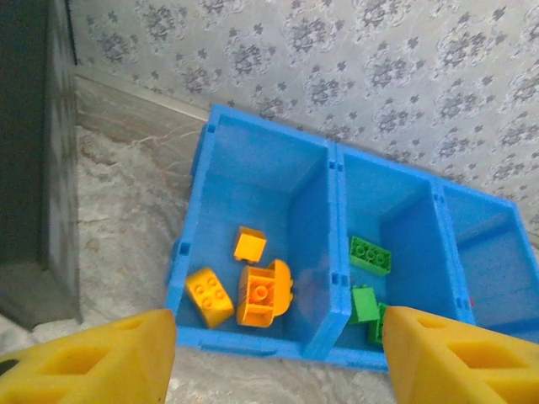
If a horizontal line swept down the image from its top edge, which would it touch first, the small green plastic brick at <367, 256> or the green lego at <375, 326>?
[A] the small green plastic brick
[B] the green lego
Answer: A
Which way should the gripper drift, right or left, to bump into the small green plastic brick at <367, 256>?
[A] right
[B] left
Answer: A
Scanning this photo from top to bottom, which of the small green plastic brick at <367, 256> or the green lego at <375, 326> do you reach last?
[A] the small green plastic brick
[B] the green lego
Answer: B
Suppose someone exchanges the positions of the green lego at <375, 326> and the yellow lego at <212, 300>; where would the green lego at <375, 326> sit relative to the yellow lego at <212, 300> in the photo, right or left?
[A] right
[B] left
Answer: B
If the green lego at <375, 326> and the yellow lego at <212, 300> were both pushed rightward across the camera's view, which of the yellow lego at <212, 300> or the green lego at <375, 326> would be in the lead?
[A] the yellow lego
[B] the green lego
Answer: B
